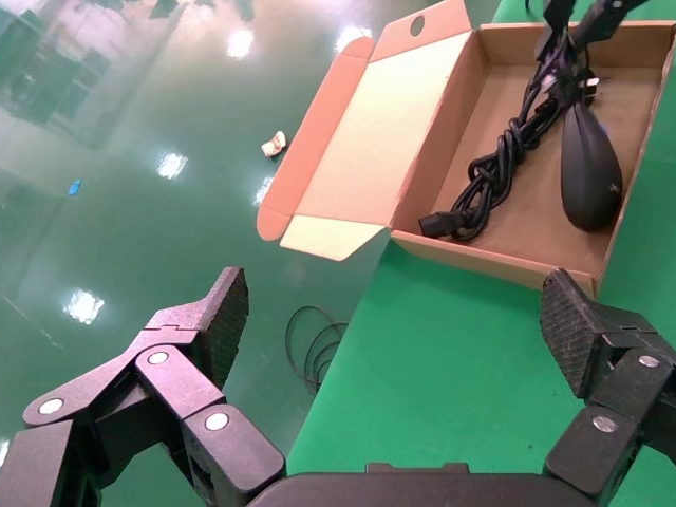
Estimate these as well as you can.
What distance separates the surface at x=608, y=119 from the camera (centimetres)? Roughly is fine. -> About 41 cm from the camera.
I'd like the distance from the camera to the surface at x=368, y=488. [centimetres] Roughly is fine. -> 7 cm or so.
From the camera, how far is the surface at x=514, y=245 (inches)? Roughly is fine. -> The surface at x=514, y=245 sits about 16 in away.
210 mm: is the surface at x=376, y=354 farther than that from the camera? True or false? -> True.
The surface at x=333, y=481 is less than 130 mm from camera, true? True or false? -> True.
